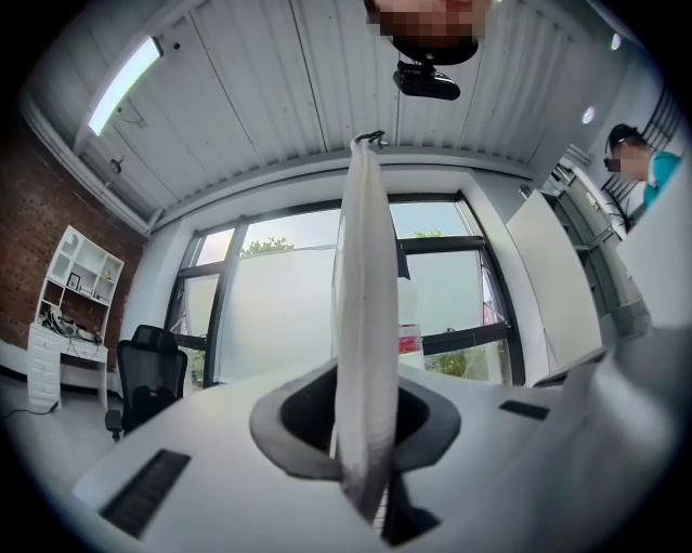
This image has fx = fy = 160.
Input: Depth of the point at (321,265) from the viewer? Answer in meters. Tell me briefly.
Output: Roughly 1.41 m from the viewpoint.
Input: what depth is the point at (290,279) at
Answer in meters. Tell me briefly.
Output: Depth: 1.40 m.
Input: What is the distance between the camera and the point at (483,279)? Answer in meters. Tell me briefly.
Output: Looks like 1.22 m.
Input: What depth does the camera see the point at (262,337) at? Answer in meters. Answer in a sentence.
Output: I'd estimate 1.22 m.
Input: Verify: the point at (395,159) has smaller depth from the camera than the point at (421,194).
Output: yep
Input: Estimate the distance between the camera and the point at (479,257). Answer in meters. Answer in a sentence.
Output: I'd say 1.26 m.
